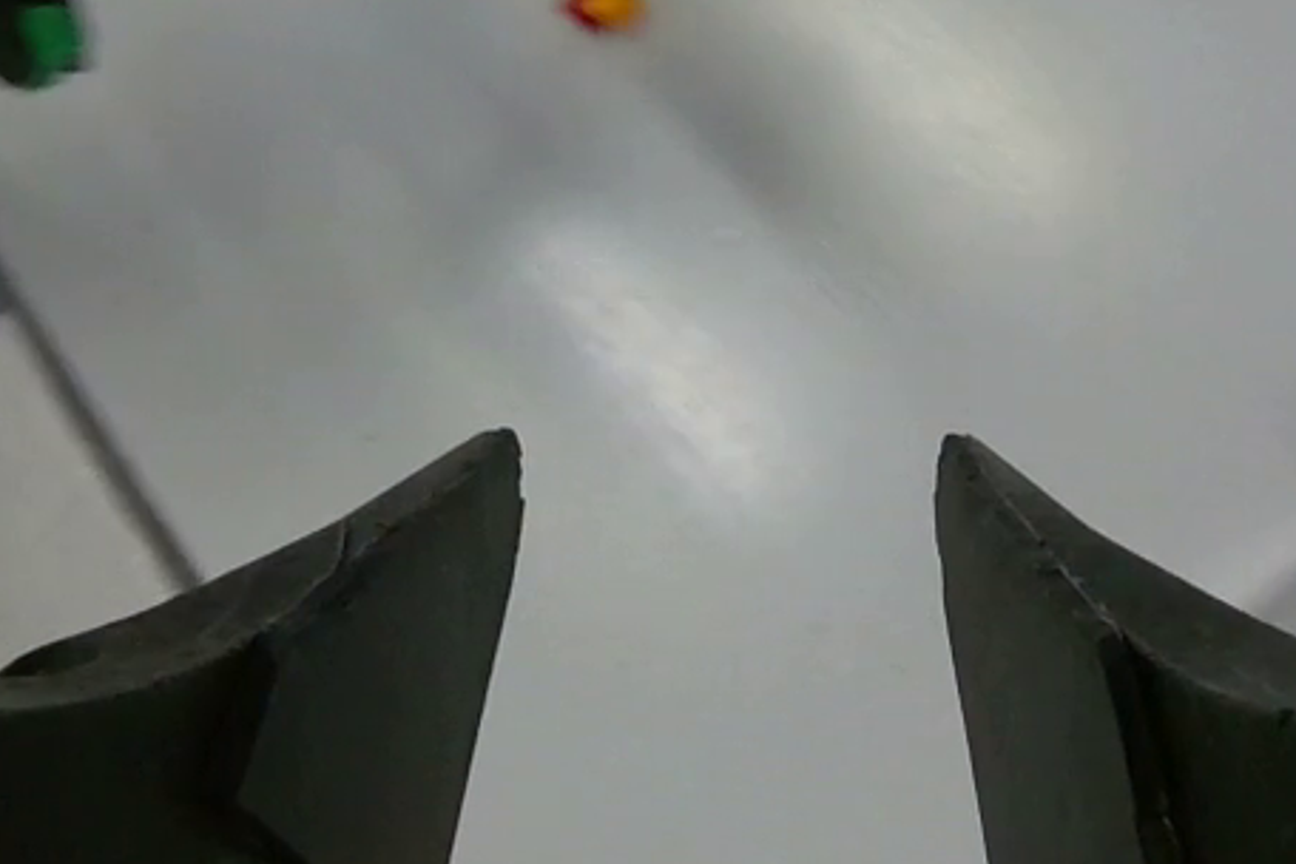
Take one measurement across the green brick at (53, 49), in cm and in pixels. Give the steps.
Physical span ≈ 1.6 cm
Edge pixels: (48, 7), (58, 80)
Span in pixels = √((58 − 48)² + (80 − 7)²) = 74 px
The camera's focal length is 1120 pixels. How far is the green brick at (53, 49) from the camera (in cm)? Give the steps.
Distance from the camera = focal length × physical span / span in pixels = 1120 × 1.6 / 74 = 24.2 cm
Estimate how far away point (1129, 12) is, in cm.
38.1
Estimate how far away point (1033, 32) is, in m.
0.391
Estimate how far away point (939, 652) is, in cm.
38.5
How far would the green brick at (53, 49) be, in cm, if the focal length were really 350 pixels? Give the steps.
Distance from the camera = focal length × physical span / span in pixels = 350 × 1.6 / 74 = 7.6 cm
